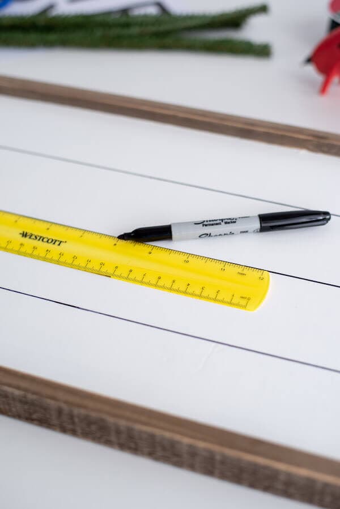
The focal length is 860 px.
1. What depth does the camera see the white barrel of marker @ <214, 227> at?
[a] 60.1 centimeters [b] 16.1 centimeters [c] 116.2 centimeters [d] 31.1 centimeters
a
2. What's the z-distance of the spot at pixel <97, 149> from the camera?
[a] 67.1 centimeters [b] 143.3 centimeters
a
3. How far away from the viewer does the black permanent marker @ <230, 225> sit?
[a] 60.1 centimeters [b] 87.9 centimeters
a
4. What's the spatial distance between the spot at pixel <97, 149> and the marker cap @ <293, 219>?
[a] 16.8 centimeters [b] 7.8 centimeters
a
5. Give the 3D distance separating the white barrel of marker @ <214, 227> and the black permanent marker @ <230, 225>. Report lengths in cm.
1.1 centimeters.
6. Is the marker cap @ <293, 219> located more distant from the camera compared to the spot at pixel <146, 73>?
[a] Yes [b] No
b
